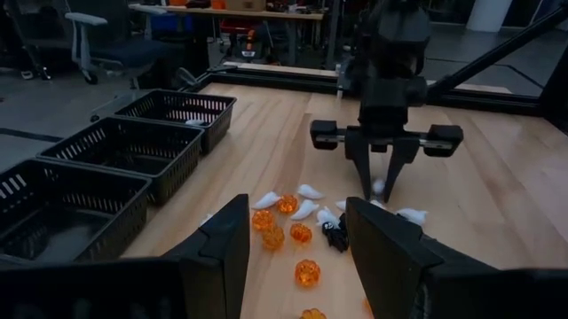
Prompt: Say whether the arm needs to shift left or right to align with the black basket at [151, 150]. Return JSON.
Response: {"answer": "left"}

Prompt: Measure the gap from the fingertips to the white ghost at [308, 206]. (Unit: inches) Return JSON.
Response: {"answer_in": 8.4}

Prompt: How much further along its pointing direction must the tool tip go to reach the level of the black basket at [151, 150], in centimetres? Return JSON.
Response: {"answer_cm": 29.4}

